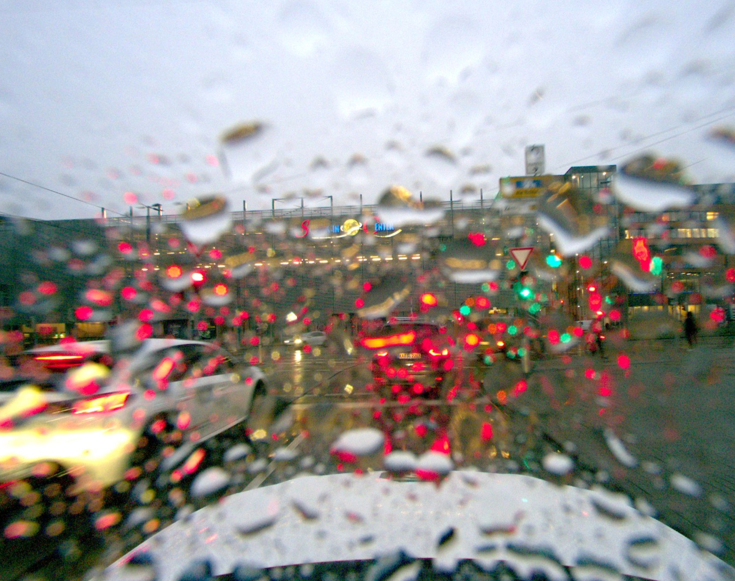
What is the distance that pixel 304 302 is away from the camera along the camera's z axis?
69413 mm

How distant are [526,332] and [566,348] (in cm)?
627

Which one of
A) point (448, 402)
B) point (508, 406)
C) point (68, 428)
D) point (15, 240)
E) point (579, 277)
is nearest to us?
point (68, 428)

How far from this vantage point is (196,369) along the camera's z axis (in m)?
4.59

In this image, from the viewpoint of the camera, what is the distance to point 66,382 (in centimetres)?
351

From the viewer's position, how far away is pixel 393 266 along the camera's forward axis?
67581 millimetres

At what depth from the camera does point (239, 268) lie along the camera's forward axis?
40.9ft

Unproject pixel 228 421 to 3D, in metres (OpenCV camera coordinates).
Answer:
(-1.89, 1.78, 5.34)

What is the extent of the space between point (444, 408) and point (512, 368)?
5662 millimetres

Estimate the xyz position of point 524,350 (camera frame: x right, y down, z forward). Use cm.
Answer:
(746, 277, 1728)

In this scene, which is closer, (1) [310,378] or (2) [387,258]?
(1) [310,378]

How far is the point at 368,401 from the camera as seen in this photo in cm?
790

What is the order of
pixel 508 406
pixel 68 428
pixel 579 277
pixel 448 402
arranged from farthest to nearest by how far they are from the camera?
pixel 579 277, pixel 448 402, pixel 508 406, pixel 68 428

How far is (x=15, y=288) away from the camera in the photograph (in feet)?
97.1

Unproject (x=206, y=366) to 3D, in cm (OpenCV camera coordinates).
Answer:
(-200, 95, 498)

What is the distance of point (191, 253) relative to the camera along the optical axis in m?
12.1

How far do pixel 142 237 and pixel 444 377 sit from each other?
30.5ft

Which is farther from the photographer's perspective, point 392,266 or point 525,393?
point 392,266

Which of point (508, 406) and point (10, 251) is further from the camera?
point (10, 251)

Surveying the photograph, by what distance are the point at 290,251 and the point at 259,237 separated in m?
59.2

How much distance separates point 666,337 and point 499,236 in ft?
74.6

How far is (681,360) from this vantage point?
464 inches

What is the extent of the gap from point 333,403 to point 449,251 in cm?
697
